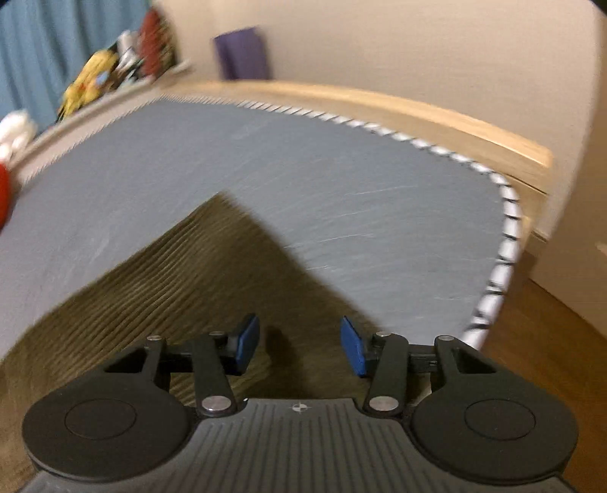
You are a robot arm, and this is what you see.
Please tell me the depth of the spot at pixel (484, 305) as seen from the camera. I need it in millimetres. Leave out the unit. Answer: 239
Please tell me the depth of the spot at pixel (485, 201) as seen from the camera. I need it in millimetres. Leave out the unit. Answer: 343
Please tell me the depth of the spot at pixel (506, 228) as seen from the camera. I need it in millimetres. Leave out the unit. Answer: 303
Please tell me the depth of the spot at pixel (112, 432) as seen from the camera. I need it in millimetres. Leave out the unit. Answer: 42
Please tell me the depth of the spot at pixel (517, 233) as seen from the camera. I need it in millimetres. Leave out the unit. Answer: 292
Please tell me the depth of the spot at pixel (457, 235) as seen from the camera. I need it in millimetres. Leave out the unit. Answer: 311
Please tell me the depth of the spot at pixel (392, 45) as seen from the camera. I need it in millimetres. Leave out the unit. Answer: 679
